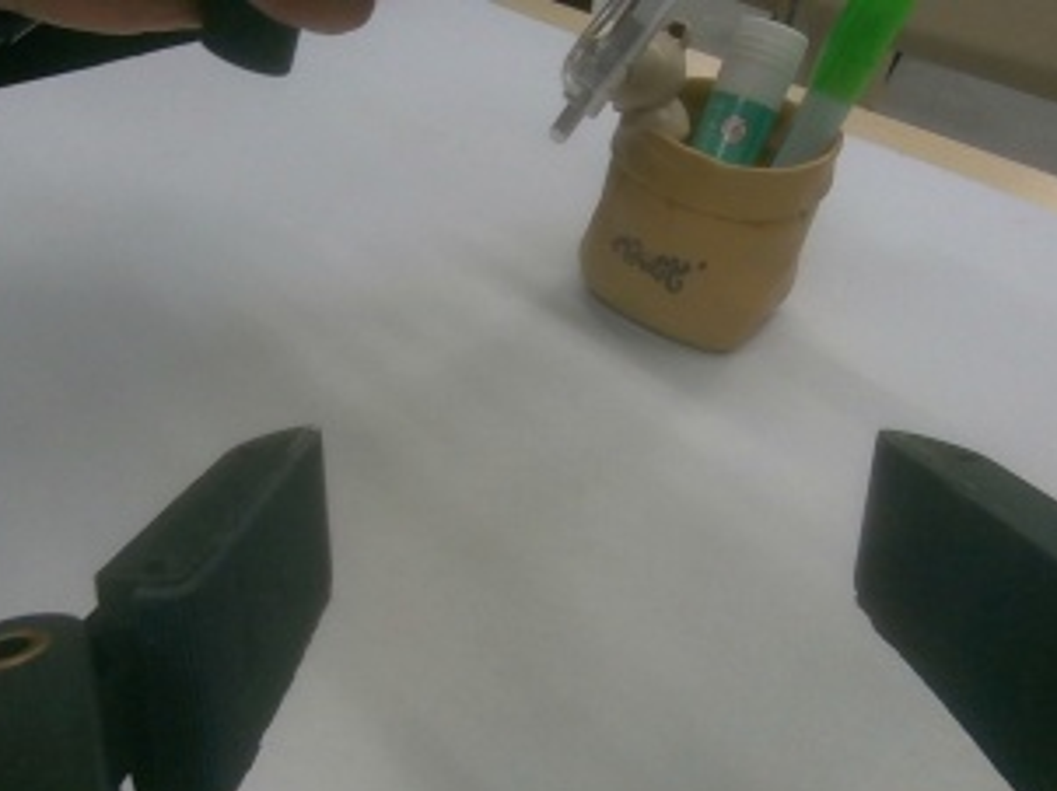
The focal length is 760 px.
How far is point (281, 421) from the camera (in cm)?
26.0
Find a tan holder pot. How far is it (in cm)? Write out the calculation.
Location: (691, 243)
Edges: (604, 193), (795, 252)
Apparent size = sqrt((795 - 604)^2 + (252 - 193)^2) = 200 px
Real size ≈ 7.1 cm
Depth = focal length * real size / apparent size = 760 * 7.1 / 200 = 27.0 cm
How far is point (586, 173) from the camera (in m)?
0.39
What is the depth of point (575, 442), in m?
0.26
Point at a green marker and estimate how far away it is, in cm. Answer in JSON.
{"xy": [820, 113], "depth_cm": 24.9}
